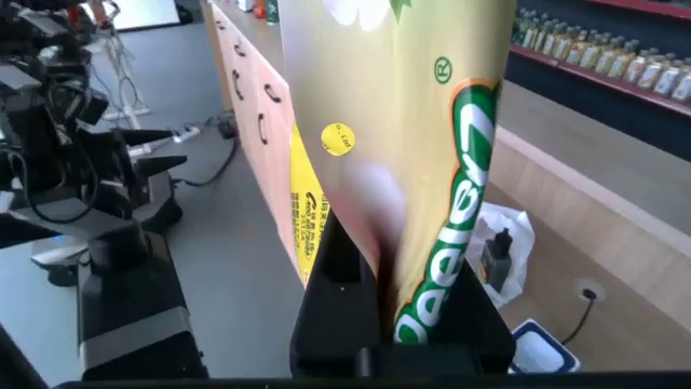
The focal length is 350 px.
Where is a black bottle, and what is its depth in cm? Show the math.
Pixel: (495, 259)
Edges: (489, 285), (505, 228)
Size in the image = √((505 - 489)² + (285 - 228)²) = 59 px
Real size ≈ 10.9 cm
Depth = focal length · real size / size in the image = 350 · 10.9 / 59 = 64.7 cm
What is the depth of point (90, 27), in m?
1.936
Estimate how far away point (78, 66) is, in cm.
135.2
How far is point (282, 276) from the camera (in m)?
1.570
